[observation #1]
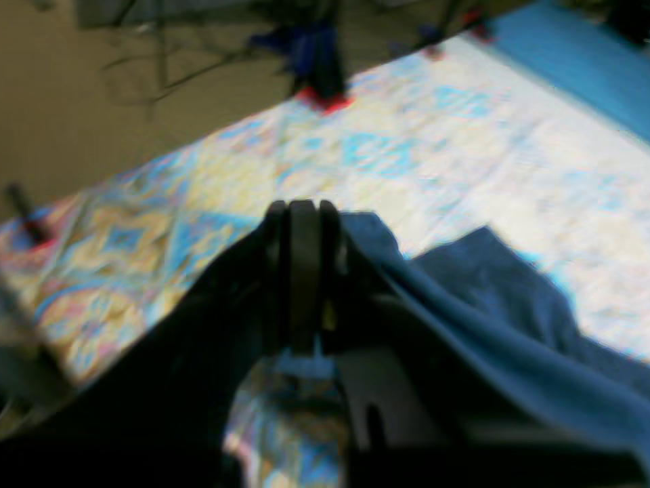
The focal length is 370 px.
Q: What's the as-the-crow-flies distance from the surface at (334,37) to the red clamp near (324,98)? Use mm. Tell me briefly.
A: roughly 79 millimeters
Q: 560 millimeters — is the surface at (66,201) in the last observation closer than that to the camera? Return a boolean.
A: True
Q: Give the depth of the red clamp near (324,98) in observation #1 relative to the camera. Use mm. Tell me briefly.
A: Depth: 528 millimeters.
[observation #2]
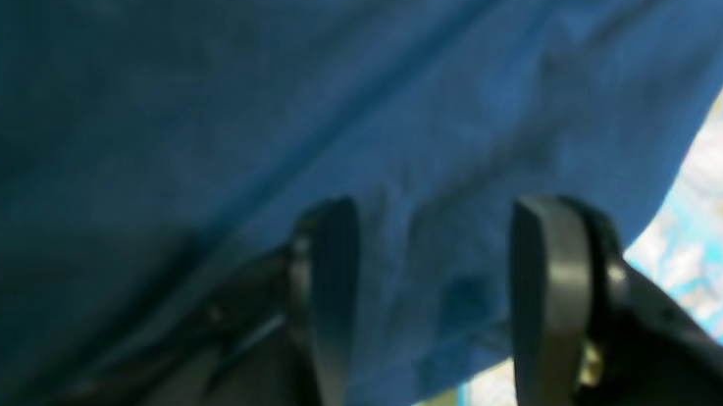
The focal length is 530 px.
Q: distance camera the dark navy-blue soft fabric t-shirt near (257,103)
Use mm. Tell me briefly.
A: I'd say 202 millimeters.
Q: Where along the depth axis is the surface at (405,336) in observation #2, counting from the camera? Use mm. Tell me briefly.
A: The camera is 195 millimeters from the surface at (405,336) in observation #2.
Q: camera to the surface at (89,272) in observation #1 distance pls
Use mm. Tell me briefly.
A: I'd estimate 304 millimeters.
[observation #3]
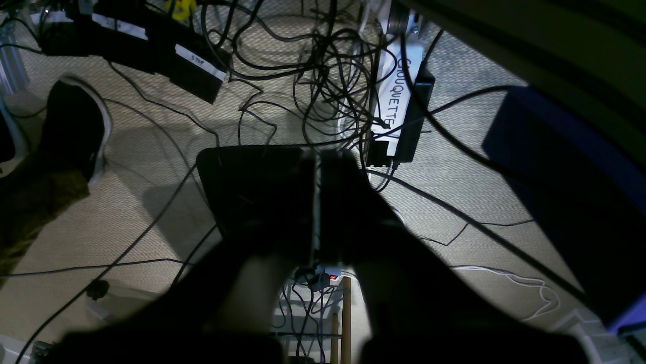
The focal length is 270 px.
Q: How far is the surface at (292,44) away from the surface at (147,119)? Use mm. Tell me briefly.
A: Around 364 millimeters, point to point.
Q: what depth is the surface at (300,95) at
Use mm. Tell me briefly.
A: Depth: 555 millimeters.
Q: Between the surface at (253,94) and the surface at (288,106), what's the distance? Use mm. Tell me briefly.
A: Approximately 76 millimeters.
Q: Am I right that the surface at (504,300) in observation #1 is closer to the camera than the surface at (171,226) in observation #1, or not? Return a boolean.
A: False
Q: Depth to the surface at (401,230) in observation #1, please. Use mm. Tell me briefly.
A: Its depth is about 437 millimeters.
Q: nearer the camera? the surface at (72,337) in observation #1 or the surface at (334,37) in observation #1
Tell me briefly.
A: It looks like the surface at (72,337) in observation #1 is nearer.
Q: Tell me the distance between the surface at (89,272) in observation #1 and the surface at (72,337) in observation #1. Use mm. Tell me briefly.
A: Roughly 59 millimeters in a straight line.
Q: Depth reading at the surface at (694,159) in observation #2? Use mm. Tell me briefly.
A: I'd estimate 212 millimeters.
